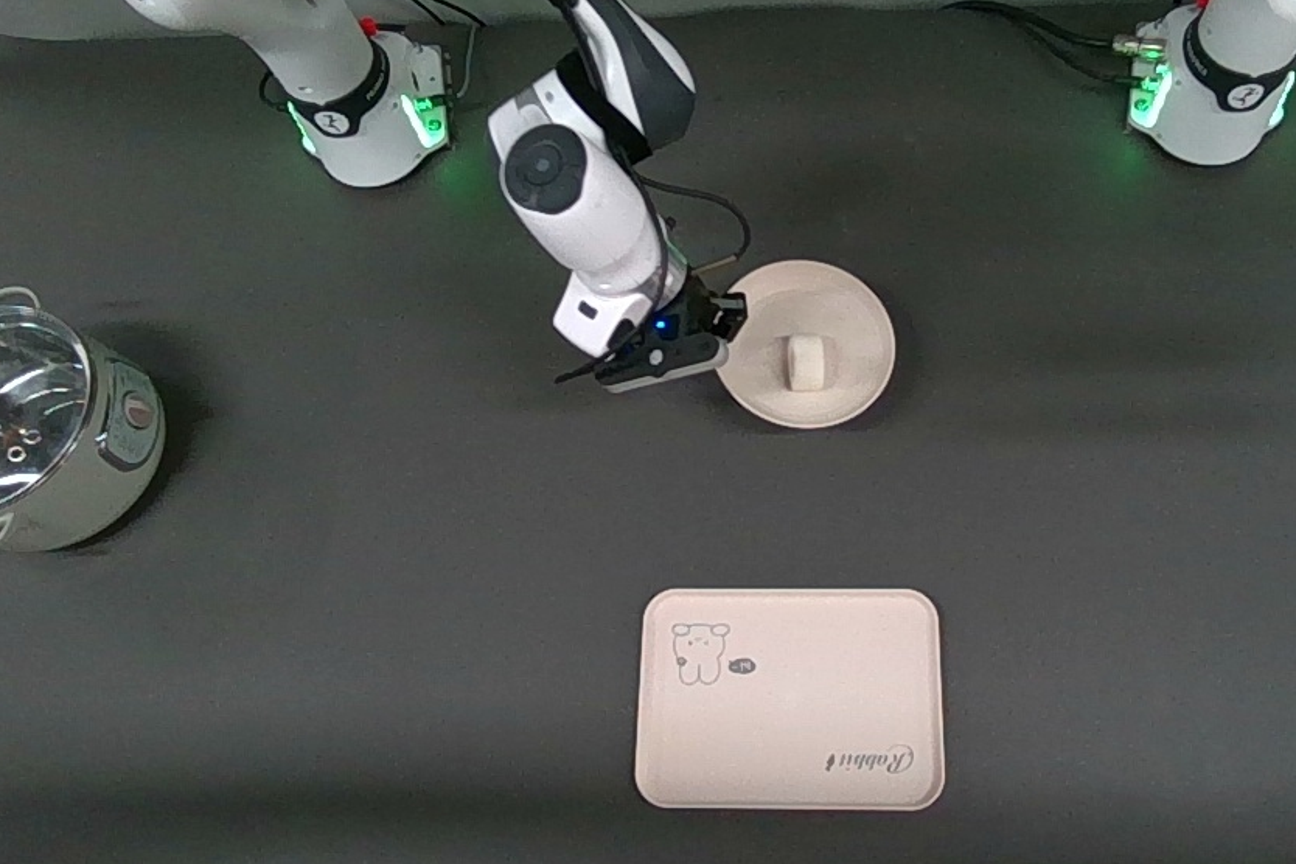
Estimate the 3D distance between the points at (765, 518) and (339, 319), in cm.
56.9
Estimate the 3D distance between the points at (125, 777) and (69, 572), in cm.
24.4
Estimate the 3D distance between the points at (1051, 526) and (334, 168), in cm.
95.1
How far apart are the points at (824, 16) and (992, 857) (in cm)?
103.1
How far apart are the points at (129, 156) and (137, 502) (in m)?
0.492
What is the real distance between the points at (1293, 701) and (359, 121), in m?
1.194
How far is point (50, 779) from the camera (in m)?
1.035
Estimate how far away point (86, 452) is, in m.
1.036
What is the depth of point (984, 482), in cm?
109.9
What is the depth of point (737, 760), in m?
1.005
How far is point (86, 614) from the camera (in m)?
1.094
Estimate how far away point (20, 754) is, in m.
1.046
